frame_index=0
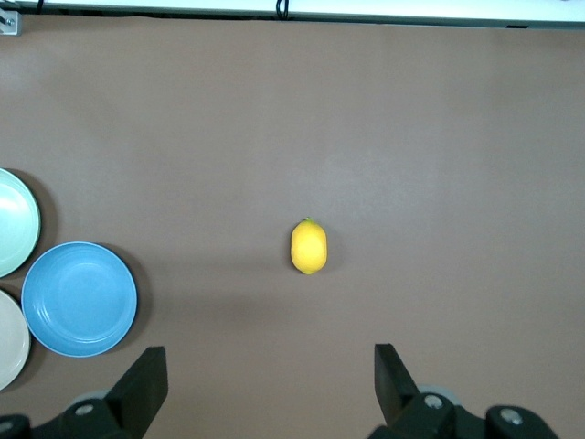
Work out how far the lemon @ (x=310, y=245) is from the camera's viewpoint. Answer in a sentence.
Along the camera's viewing axis, the lemon @ (x=310, y=245) is 0.559 metres out.
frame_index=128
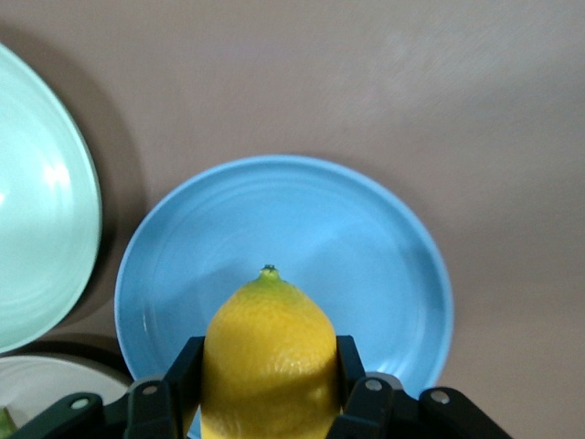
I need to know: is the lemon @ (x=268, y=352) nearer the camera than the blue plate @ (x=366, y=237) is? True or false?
True
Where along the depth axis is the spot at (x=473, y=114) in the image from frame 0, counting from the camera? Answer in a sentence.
The estimated depth of the spot at (x=473, y=114) in the image from frame 0 from the camera is 0.614 metres.
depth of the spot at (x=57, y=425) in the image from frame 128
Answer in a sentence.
The estimated depth of the spot at (x=57, y=425) in the image from frame 128 from the camera is 0.095 metres.
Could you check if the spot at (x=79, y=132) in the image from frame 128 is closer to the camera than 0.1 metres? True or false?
False
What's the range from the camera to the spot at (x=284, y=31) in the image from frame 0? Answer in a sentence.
The spot at (x=284, y=31) in the image from frame 0 sits 0.617 metres from the camera.
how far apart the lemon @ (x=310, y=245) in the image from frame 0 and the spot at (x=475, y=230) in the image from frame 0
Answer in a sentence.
The lemon @ (x=310, y=245) in the image from frame 0 and the spot at (x=475, y=230) in the image from frame 0 sit about 0.299 metres from each other.
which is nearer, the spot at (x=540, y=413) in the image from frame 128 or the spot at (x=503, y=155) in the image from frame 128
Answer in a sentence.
The spot at (x=540, y=413) in the image from frame 128 and the spot at (x=503, y=155) in the image from frame 128 differ in depth, and the closer of them is the spot at (x=503, y=155) in the image from frame 128.
